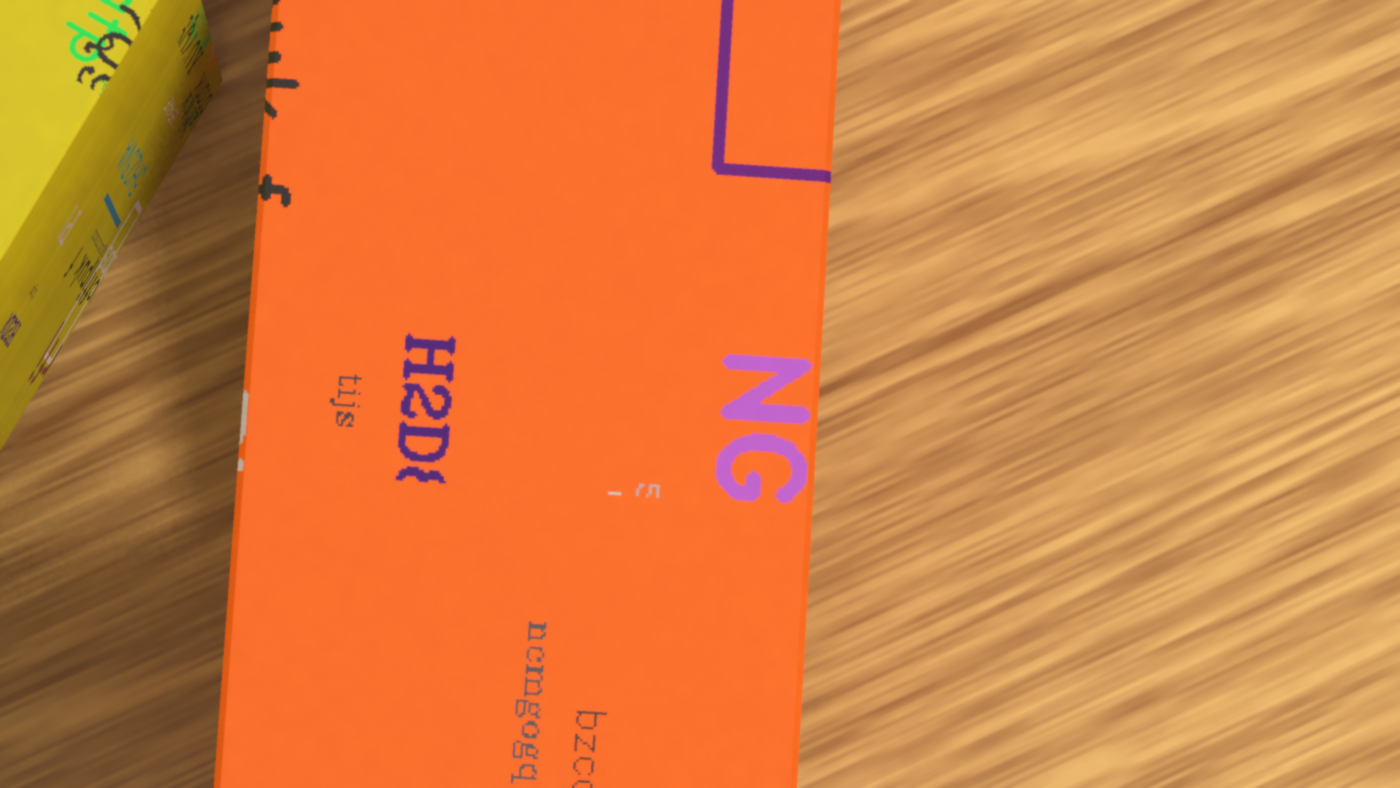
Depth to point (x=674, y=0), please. 514 mm
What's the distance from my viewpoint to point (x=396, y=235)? 509 mm
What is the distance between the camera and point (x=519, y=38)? 513 mm
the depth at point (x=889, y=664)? 582 mm
